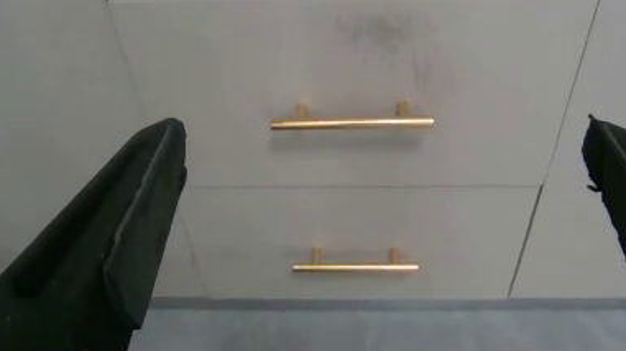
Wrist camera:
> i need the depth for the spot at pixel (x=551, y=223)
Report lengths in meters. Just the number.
0.591
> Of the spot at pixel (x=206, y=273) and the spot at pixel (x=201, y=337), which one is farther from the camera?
spot at pixel (x=201, y=337)
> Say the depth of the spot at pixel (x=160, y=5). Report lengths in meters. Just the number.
0.440
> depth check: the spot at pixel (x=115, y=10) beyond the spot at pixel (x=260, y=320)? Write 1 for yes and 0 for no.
0
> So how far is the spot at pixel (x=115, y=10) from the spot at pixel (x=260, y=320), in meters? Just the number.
0.520
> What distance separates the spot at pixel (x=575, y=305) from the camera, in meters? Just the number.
0.773
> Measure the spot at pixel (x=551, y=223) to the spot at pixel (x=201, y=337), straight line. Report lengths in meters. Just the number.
0.527
